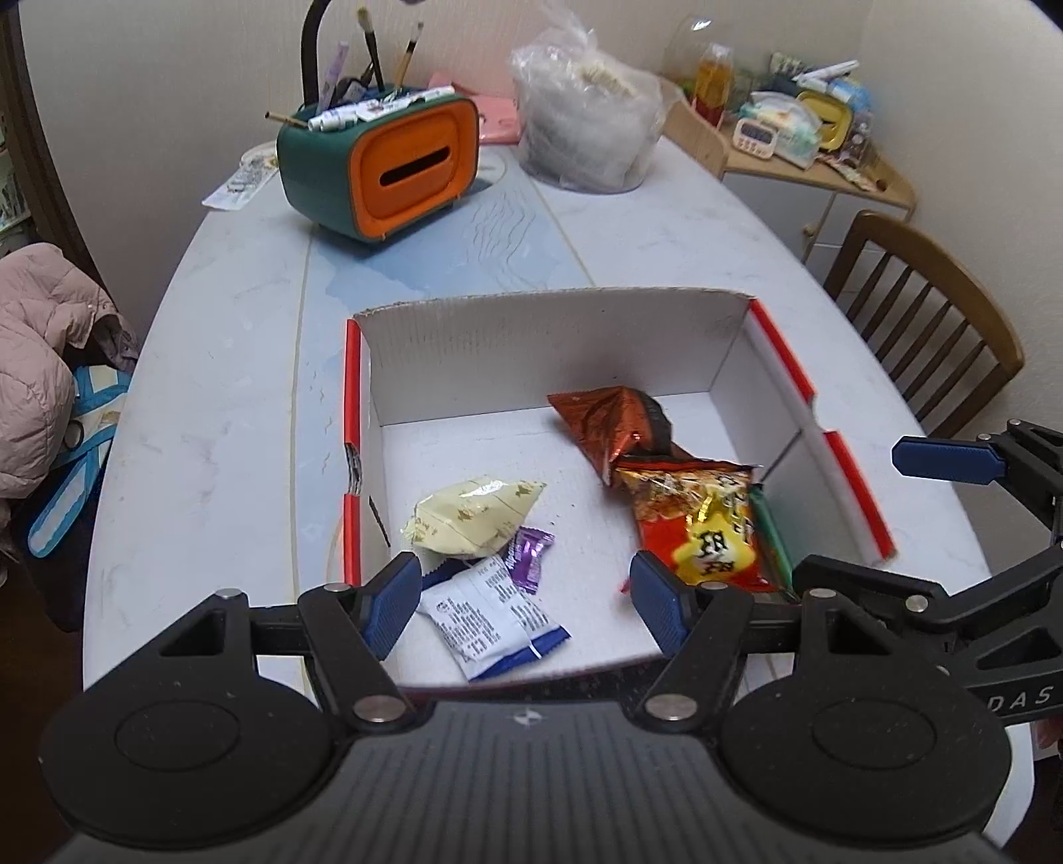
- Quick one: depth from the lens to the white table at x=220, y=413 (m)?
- Roughly 0.357 metres.
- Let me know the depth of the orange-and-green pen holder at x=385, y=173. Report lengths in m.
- Somewhere near 0.432 metres.
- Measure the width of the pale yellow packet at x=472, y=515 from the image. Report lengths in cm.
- I'd say 4.5 centimetres.
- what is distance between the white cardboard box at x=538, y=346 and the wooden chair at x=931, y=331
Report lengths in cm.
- Looks like 92.8 centimetres.
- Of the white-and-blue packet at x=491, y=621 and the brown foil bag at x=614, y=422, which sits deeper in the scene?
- The brown foil bag lies farther out.
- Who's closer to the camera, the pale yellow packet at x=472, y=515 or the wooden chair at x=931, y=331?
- I'd say the pale yellow packet.
